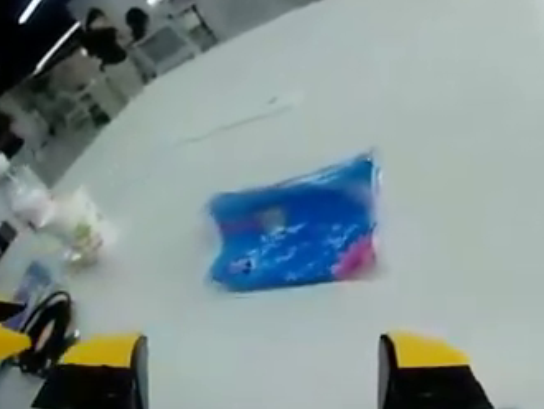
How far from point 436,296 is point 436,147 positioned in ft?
0.419

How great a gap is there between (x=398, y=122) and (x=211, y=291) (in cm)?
21.6

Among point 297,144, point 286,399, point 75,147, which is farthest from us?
point 75,147

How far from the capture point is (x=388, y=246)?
21.3 cm

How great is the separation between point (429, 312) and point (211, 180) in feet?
0.931

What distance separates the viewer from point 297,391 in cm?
17.2

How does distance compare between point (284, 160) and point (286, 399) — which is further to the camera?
point (284, 160)

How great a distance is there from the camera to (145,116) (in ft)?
2.646

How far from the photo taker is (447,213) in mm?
205

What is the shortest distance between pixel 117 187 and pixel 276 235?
38.5 cm

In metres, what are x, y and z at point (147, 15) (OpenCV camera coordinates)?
(-1.050, -1.594, 2.515)

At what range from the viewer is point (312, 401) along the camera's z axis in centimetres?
16.4

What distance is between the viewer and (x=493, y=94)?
0.253 meters

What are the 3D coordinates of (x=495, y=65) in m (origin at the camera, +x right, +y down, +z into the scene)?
(0.227, -0.135, 0.279)

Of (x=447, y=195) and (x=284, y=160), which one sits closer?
(x=447, y=195)

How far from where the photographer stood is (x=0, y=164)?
0.344 meters

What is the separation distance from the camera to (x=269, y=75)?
56.0 centimetres

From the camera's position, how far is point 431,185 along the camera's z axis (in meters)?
0.228

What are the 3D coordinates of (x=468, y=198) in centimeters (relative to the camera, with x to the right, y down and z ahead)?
(12.9, -0.2, 20.3)

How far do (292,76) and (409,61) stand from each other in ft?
0.635

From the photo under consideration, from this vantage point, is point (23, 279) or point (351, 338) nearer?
point (351, 338)

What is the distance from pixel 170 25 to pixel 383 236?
2.983 metres

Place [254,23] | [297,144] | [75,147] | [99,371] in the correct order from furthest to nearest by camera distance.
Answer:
[75,147]
[254,23]
[297,144]
[99,371]
